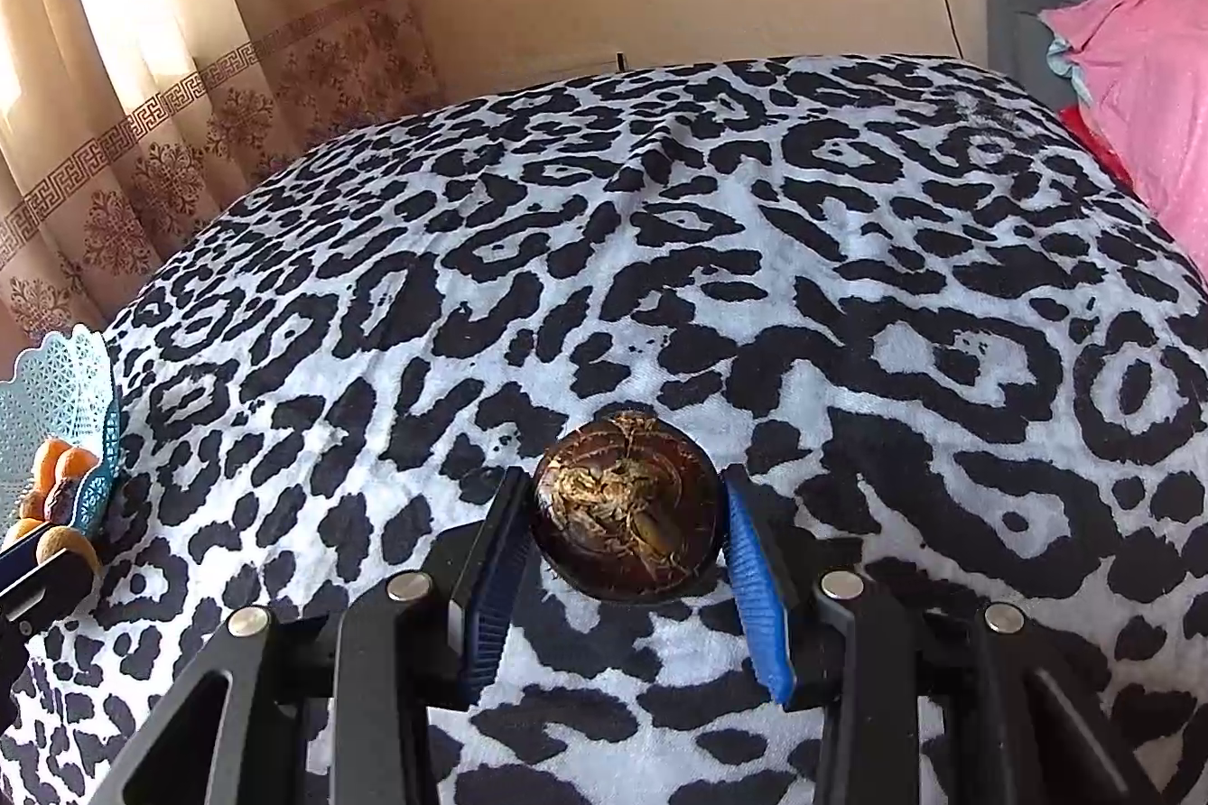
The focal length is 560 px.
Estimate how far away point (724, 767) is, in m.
0.11
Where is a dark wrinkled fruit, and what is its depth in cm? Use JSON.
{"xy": [627, 522], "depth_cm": 10.3}
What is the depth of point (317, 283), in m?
0.30
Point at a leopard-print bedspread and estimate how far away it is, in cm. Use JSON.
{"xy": [888, 294], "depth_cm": 20.8}
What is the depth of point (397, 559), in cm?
17.5
